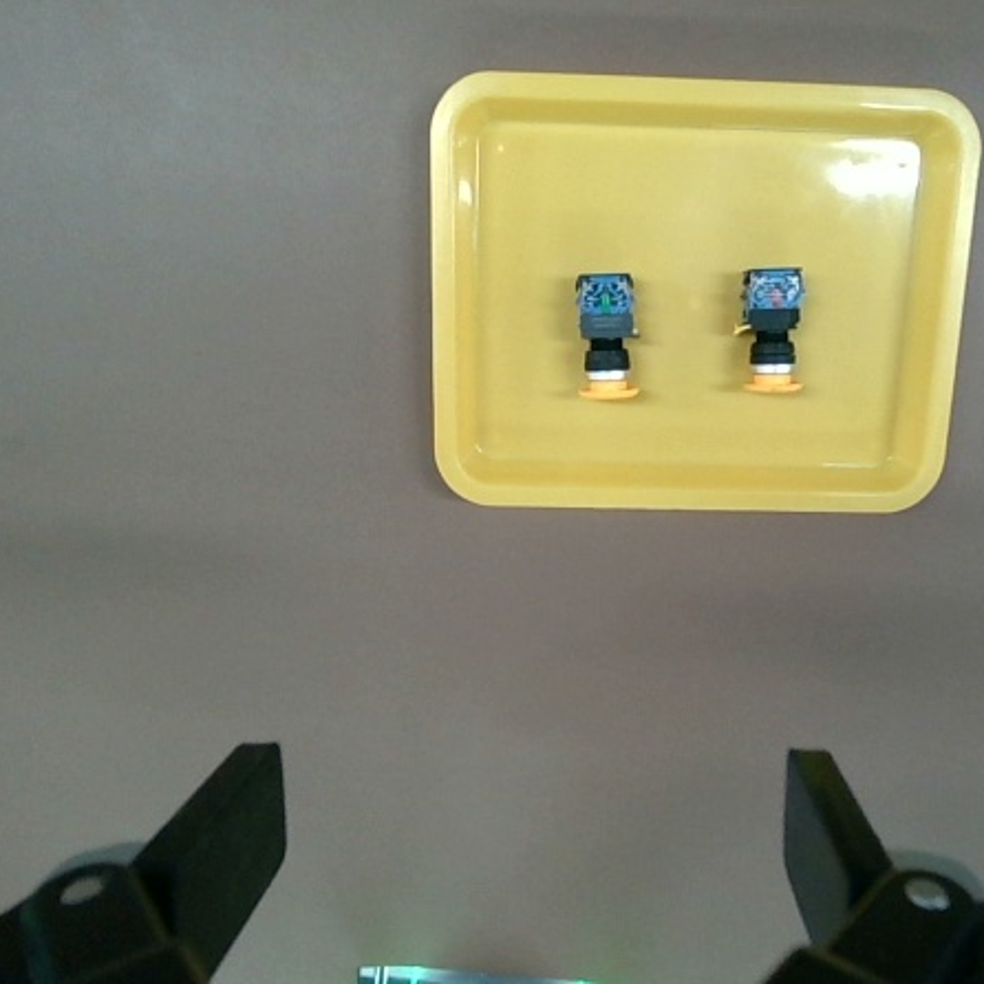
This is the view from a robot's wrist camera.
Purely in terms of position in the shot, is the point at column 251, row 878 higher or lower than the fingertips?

lower

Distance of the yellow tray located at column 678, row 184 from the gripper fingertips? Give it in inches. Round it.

around 18 in

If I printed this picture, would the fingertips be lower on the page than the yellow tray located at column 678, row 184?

yes

